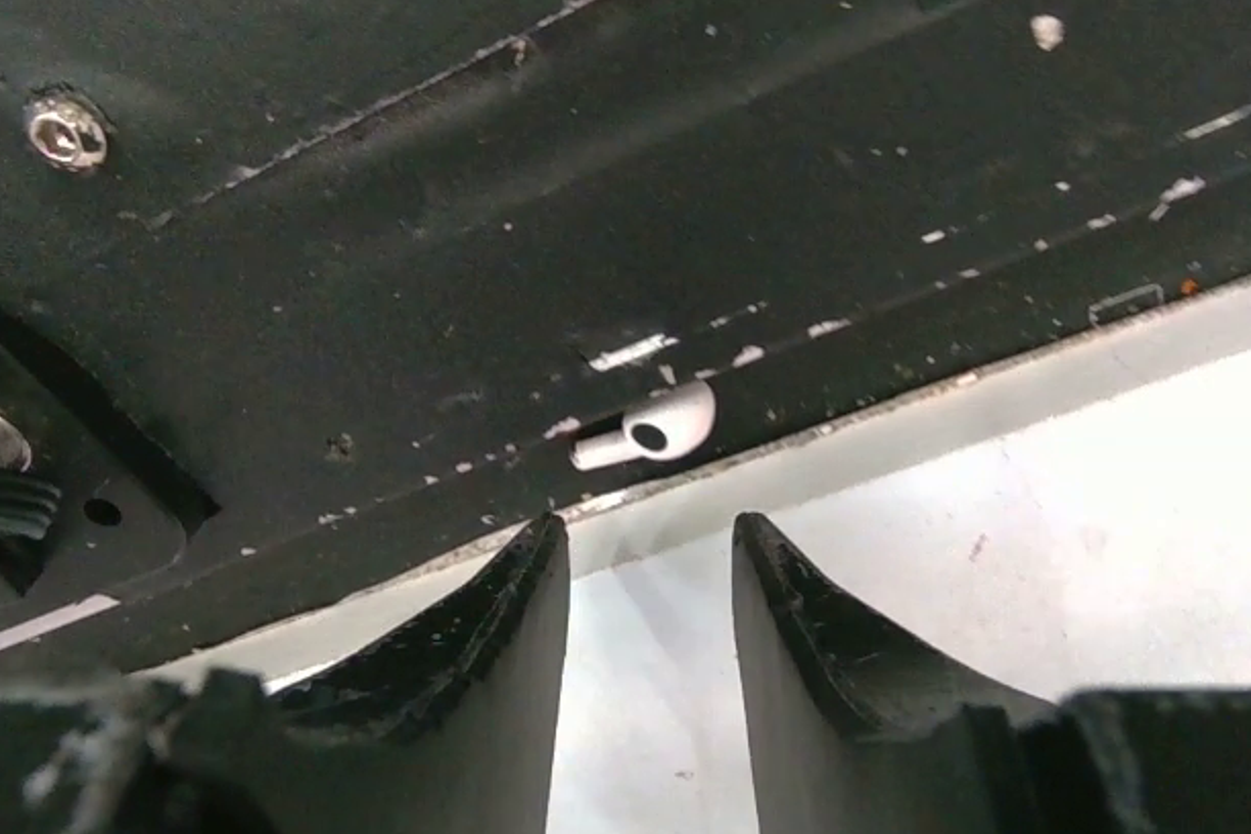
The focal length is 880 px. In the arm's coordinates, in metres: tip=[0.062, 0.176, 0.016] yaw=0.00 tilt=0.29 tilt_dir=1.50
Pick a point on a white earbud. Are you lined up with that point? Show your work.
White earbud: at (655, 428)
Spot straight below the gripper: (643, 462)
Gap right in the image: about 0.002 m
Gap up in the image: about 0.008 m
Image right, in the arm's axes = (cos(yaw), sin(yaw)) = (cos(0.00), sin(0.00)) = (1.000, 0.000)
Image up, in the arm's axes = (-sin(yaw), cos(yaw)) = (0.000, 1.000)
Move = gap right * image right + gap up * image up = 0.002 * (1.000, 0.000) + 0.008 * (0.000, 1.000) = (0.002, 0.008) m
Target = tip + move = (0.062, 0.176) + (0.002, 0.008) = (0.064, 0.184) m
Distance to move = sqrt(0.002^2 + 0.008^2) = 0.008 m
Lined up (within 0.02 m)? 0.008 < 0.02, so yes
